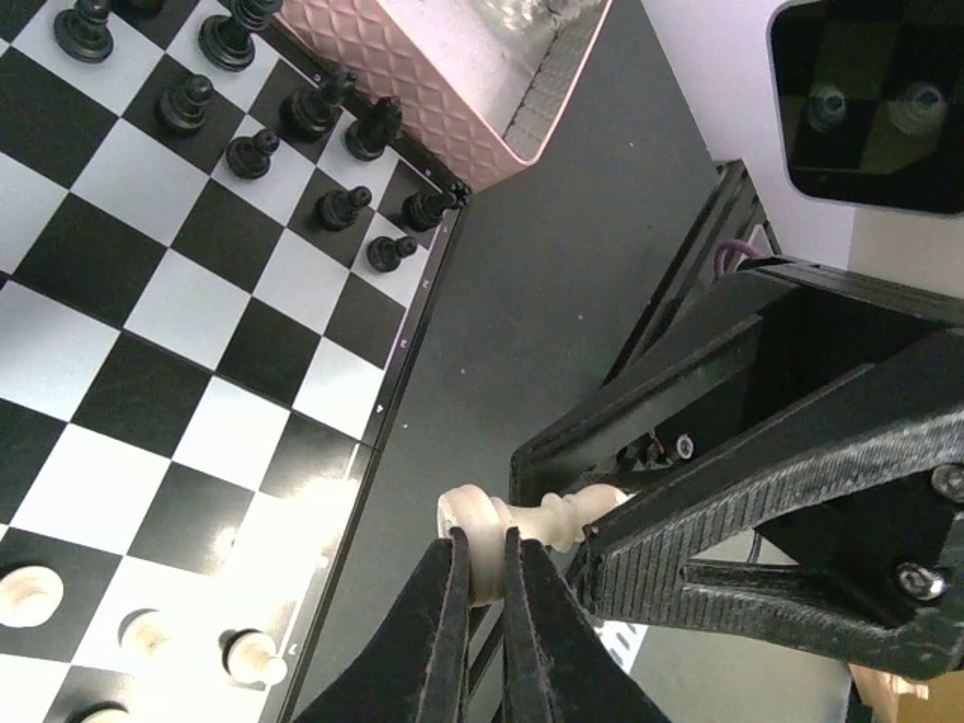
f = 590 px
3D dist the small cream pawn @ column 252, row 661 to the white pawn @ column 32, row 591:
0.07 m
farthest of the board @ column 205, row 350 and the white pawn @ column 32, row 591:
the board
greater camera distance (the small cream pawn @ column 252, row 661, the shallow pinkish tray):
the shallow pinkish tray
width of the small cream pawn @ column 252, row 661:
0.02 m
